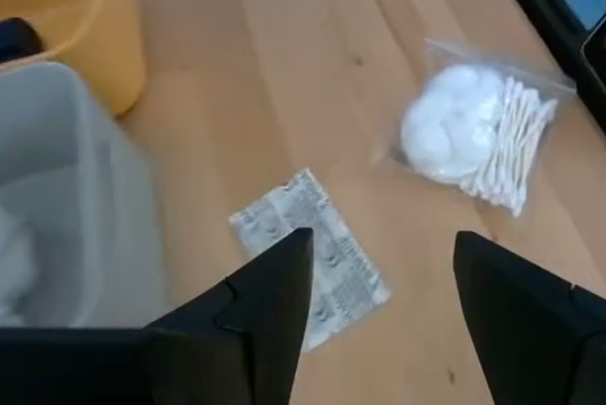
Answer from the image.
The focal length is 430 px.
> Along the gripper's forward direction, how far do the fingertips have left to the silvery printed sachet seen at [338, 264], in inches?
Roughly 4.3 inches.
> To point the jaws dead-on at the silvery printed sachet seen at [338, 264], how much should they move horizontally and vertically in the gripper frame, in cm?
Move the gripper 1.4 centimeters to the left and 7.3 centimeters down.
